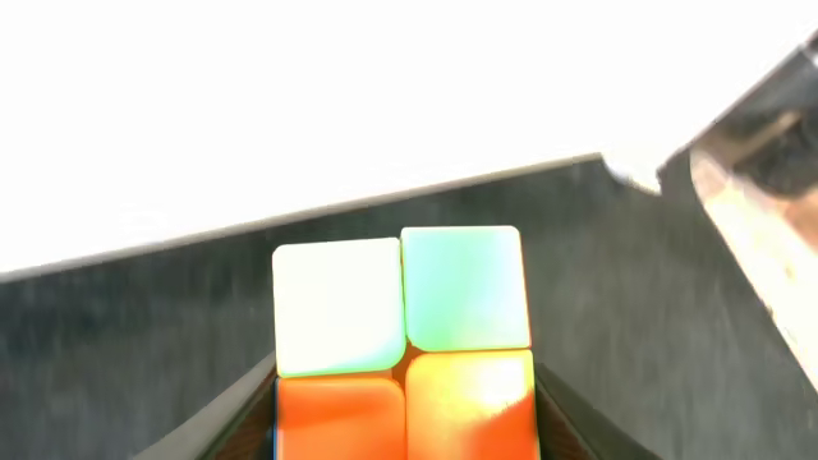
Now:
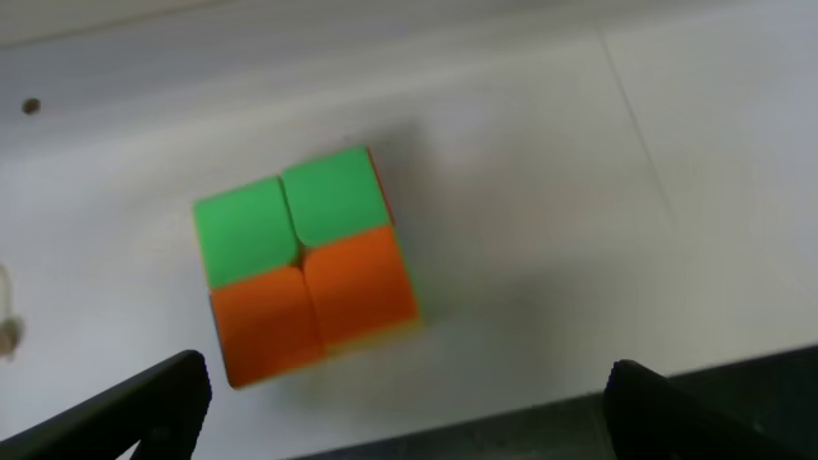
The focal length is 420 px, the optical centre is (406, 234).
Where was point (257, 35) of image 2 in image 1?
out of view
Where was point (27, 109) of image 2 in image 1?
out of view
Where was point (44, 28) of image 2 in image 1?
out of view
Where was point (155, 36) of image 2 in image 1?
out of view
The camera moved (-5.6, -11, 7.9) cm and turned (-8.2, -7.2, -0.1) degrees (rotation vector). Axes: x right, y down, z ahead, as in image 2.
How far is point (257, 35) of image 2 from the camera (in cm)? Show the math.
In image 1: out of view, so can't triangulate
Depth by eye ≈ 19.6 cm
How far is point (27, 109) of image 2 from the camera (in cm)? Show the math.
In image 1: out of view, so can't triangulate
Depth by eye ≈ 19.2 cm
